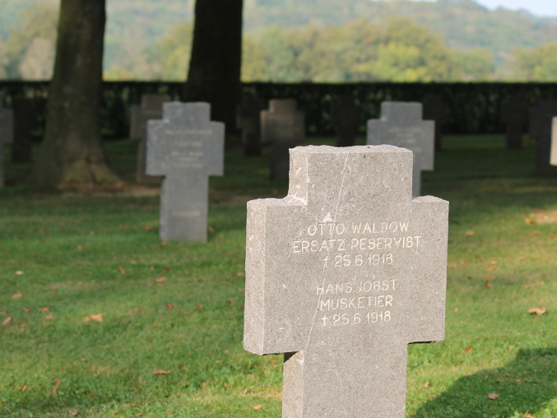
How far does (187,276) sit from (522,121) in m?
16.9

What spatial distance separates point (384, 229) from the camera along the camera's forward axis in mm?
4061

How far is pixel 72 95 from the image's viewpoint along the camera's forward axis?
49.2ft

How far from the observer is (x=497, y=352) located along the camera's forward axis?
20.4 ft

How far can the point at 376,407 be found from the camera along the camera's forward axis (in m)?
4.18

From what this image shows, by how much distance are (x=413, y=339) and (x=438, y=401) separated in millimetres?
1172

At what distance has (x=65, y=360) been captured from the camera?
6239mm

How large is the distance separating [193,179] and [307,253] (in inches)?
264

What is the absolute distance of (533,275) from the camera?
8622 millimetres

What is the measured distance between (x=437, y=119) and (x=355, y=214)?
19.1 m

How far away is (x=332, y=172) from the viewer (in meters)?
3.89

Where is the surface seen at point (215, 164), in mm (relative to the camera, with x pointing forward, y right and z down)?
(10431, -729, -513)

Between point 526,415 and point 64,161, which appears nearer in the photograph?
point 526,415

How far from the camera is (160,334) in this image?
6815mm

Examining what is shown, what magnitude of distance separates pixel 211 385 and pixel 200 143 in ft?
16.1

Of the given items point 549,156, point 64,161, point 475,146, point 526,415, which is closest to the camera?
point 526,415

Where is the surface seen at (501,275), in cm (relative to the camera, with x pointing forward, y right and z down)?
(870, 218, 65)

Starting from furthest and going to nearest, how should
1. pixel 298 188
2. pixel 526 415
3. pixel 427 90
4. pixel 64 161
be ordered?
pixel 427 90 → pixel 64 161 → pixel 526 415 → pixel 298 188

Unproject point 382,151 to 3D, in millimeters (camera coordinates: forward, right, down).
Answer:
(4003, 469, -256)

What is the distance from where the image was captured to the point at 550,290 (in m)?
7.95

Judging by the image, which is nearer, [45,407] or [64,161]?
[45,407]

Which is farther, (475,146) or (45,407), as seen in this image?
(475,146)

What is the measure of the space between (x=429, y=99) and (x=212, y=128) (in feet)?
43.6
